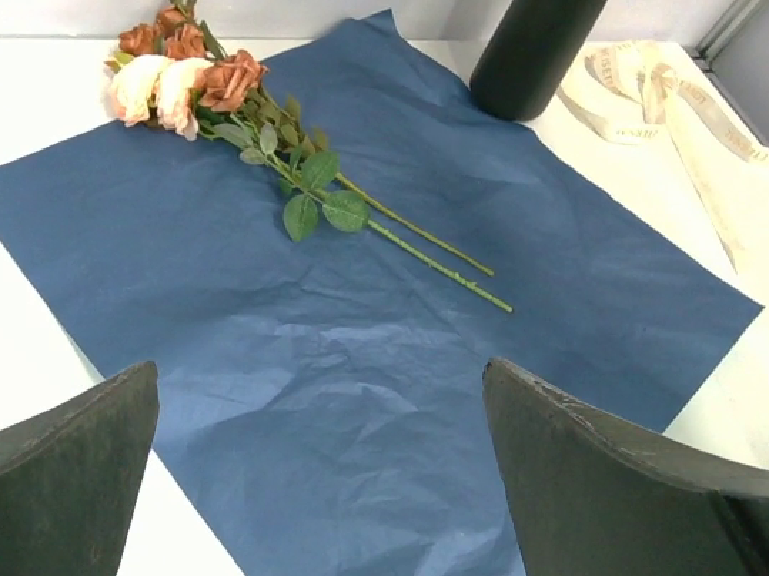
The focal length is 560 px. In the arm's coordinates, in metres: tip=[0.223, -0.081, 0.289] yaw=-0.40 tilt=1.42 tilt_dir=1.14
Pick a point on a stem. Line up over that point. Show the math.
Stem: at (377, 227)
Going straight down, the gripper lands at: (258, 537)
Gap right in the picture ≈ 0.099 m
Gap up in the picture ≈ 0.282 m
Picture right, in the arm's axes = (cos(yaw), sin(yaw)) = (cos(-0.40), sin(-0.40)) = (0.921, -0.389)
Picture up, in the arm's axes = (-sin(yaw), cos(yaw)) = (0.389, 0.921)
Move = gap right · picture right + gap up · picture up = 0.099 · (0.921, -0.389) + 0.282 · (0.389, 0.921) = (0.201, 0.221) m
Target = tip + move = (0.223, -0.081) + (0.201, 0.221) = (0.424, 0.140) m
Distance to move = √(0.201² + 0.221²) = 0.299 m
Lined up to begin with (within 0.02 m)? 0.299 ≥ 0.02, so no
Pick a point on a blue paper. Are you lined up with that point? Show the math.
Blue paper: at (324, 436)
Going straight down, the gripper lands at: (258, 537)
Gap right in the picture ≈ 0.046 m
Gap up in the picture ≈ 0.073 m
Picture right, in the arm's axes = (cos(yaw), sin(yaw)) = (cos(-0.40), sin(-0.40)) = (0.921, -0.389)
Picture up, in the arm's axes = (-sin(yaw), cos(yaw)) = (0.389, 0.921)
Move = gap right · picture right + gap up · picture up = 0.046 · (0.921, -0.389) + 0.073 · (0.389, 0.921) = (0.071, 0.049) m
Target = tip + move = (0.223, -0.081) + (0.071, 0.049) = (0.294, -0.032) m
Distance to move = √(0.071² + 0.049²) = 0.086 m
Lined up (within 0.02 m)? 0.086 ≥ 0.02, so no
